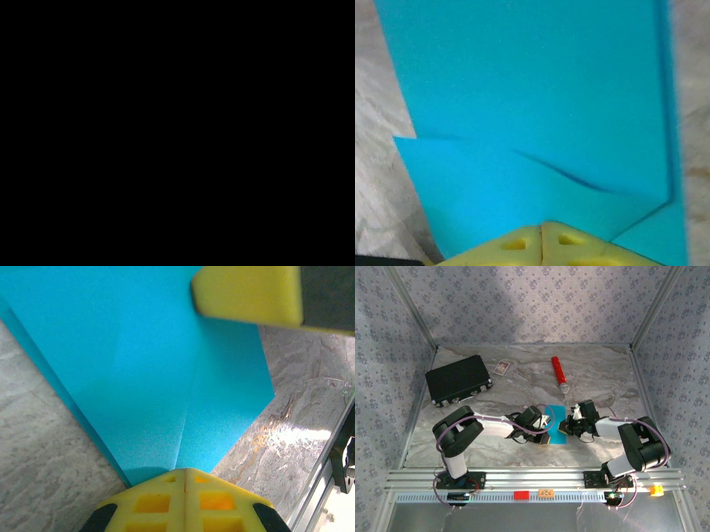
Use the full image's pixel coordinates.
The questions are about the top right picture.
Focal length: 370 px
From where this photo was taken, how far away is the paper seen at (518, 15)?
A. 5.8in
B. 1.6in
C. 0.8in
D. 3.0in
D
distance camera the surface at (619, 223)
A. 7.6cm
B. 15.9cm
A
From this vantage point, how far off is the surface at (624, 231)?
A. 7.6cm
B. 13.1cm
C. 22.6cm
A
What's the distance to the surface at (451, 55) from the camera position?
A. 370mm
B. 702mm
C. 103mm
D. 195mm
C
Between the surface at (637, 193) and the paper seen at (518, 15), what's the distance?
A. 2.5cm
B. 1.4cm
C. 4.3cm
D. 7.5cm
C
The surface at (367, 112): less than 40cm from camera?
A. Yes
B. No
A
